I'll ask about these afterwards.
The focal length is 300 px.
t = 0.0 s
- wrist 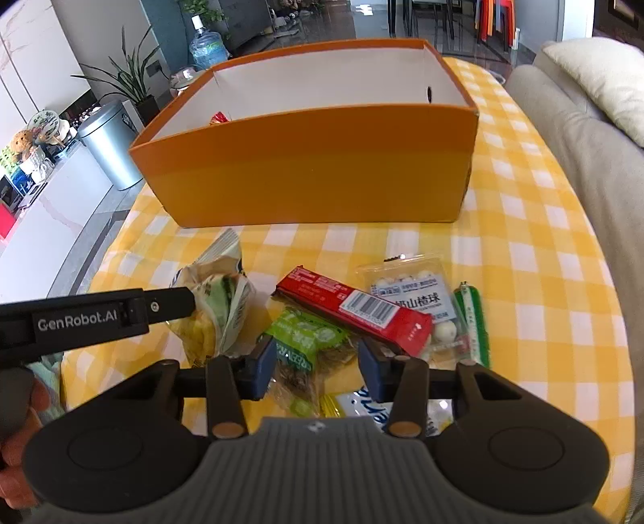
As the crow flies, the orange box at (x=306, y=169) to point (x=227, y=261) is 0.099 m.
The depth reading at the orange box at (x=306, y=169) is 0.231 m.
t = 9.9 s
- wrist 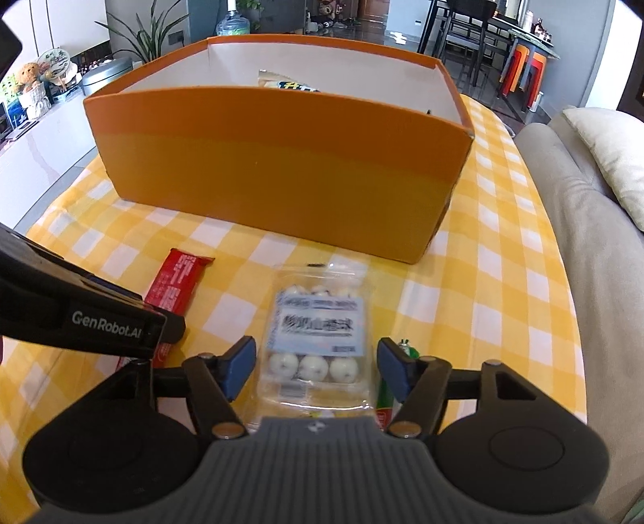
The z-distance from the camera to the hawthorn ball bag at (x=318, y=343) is 0.141 m.
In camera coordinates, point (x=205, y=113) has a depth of 0.162 m.
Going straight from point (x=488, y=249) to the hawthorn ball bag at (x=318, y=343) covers 0.189 m.
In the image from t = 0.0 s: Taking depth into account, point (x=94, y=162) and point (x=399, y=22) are 3.018 m apart.
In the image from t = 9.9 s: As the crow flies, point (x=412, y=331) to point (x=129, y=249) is 0.230 m.
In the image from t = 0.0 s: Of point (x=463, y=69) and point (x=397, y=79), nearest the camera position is point (x=397, y=79).
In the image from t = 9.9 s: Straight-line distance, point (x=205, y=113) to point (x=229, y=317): 0.133 m.
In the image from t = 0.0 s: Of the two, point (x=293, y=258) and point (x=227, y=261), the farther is point (x=293, y=258).
